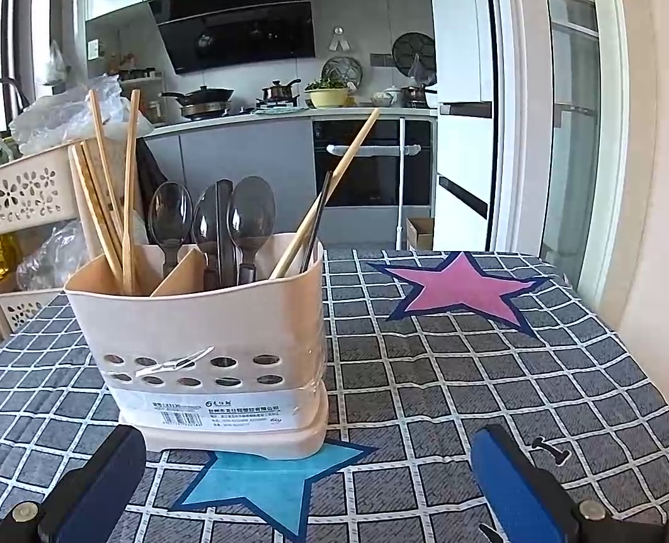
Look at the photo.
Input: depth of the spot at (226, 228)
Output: 24.8 centimeters
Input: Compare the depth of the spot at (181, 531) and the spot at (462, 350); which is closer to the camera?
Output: the spot at (181, 531)
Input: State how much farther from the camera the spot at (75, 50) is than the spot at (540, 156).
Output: 112.3 centimeters
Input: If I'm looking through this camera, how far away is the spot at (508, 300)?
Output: 43.2 centimeters
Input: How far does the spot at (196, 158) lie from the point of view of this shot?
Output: 183.6 centimeters
